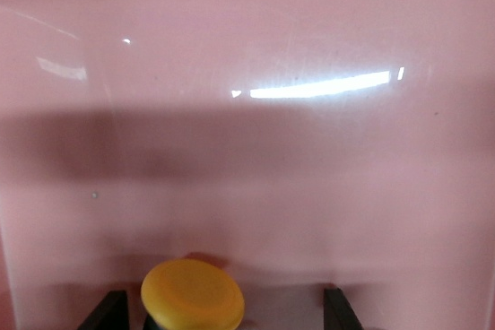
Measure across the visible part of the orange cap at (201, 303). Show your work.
Real span: about 4.0 cm
Edges: (143, 280), (242, 319)
Span in the image = sqrt((242 - 143)^2 + (319 - 280)^2) = 106 px
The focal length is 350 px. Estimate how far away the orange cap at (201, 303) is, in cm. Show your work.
Depth = focal length * real span / span in the image = 350 * 4.0 / 106 = 13.2 cm
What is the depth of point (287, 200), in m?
0.143
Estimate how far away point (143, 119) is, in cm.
13.6
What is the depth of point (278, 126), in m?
0.136
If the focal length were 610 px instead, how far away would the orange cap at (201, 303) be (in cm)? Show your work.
Depth = focal length * real span / span in the image = 610 * 4.0 / 106 = 23.0 cm
